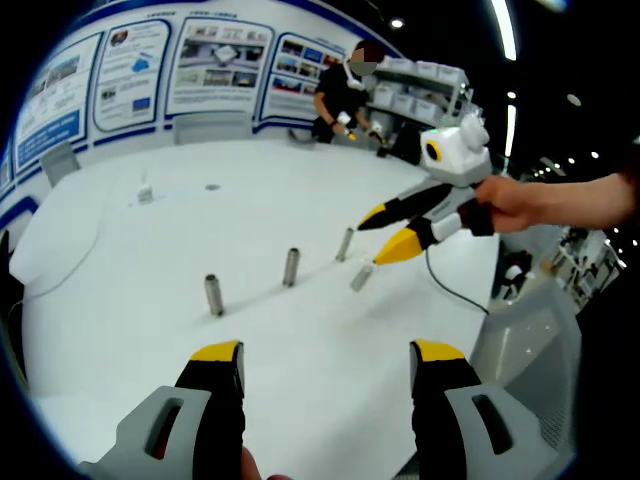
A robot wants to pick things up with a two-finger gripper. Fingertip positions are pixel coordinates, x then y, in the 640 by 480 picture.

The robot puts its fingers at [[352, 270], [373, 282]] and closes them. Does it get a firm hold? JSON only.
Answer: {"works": true}

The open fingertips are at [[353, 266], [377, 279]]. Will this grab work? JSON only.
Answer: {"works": true}

